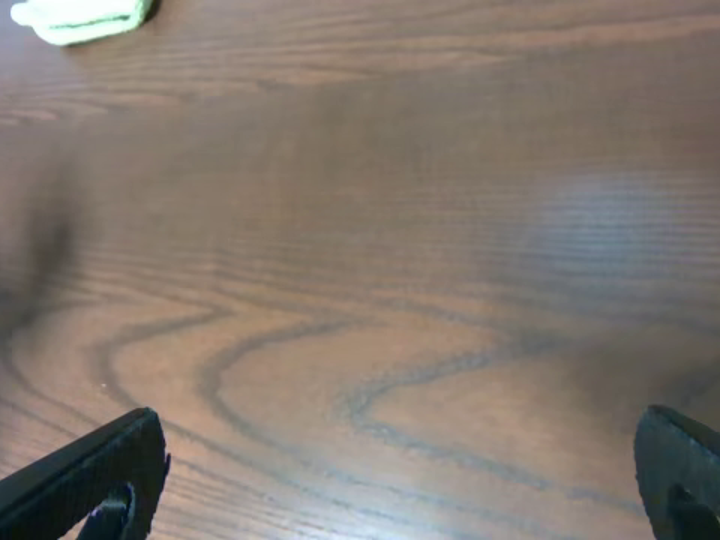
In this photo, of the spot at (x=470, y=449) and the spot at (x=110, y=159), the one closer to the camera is the spot at (x=470, y=449).
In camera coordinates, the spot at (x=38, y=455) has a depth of 33 cm.
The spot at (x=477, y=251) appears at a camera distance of 26 cm.
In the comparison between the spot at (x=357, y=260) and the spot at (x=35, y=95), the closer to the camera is the spot at (x=357, y=260).
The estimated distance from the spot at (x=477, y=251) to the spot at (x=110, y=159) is 33 cm.
